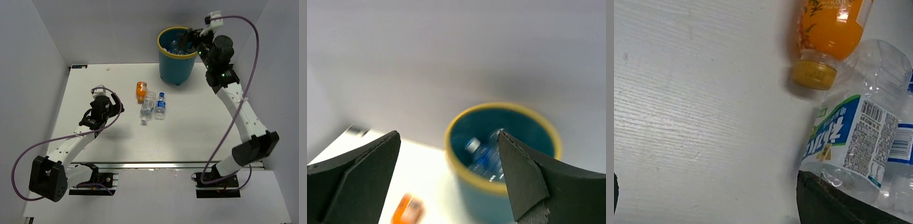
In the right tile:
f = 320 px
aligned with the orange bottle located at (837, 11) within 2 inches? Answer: nope
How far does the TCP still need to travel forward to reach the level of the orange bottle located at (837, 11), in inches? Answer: Roughly 7.5 inches ahead of the tips.
